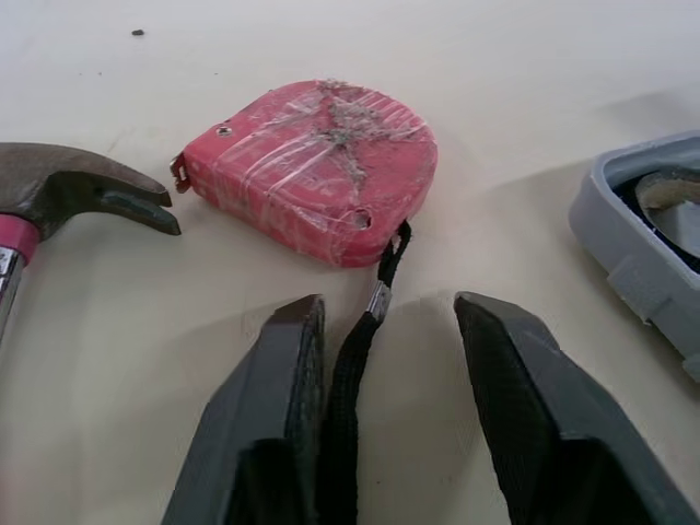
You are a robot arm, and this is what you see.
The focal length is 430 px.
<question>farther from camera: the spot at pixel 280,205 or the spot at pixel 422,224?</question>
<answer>The spot at pixel 422,224</answer>
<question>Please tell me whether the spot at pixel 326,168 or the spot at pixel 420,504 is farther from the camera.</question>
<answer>The spot at pixel 326,168</answer>
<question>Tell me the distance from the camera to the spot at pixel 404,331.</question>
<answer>~102 millimeters</answer>
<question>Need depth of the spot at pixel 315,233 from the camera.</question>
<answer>~101 millimeters</answer>
